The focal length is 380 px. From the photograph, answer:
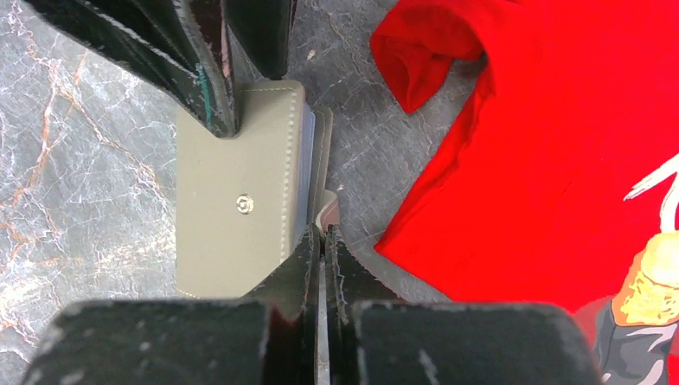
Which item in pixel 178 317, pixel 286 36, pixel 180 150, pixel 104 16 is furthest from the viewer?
pixel 180 150

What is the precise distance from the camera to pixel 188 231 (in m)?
0.178

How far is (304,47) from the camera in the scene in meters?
0.195

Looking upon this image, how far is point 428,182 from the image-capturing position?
0.677 feet

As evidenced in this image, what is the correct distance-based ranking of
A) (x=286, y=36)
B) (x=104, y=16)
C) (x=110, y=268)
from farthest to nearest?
1. (x=110, y=268)
2. (x=286, y=36)
3. (x=104, y=16)

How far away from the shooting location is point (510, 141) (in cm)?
20.1

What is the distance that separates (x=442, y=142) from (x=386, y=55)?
0.187ft

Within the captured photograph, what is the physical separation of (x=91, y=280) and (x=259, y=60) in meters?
0.149

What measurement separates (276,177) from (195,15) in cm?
7.1

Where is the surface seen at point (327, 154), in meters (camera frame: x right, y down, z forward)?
(-0.006, -0.018, 0.182)

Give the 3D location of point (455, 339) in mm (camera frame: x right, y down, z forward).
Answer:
(10, 12, 32)

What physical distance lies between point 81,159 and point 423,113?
0.184m

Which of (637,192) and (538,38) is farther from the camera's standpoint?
(637,192)

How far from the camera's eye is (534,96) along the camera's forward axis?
0.580 ft

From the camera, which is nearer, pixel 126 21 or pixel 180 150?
pixel 126 21

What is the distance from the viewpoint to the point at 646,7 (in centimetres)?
20.5

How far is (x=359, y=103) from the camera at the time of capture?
0.203 m

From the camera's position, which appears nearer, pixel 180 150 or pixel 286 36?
pixel 286 36

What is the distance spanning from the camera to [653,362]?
0.239 m

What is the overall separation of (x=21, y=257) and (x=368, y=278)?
0.669 feet

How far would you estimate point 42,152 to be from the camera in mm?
187

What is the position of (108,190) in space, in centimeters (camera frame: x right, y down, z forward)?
(-12.2, -0.1, 19.3)
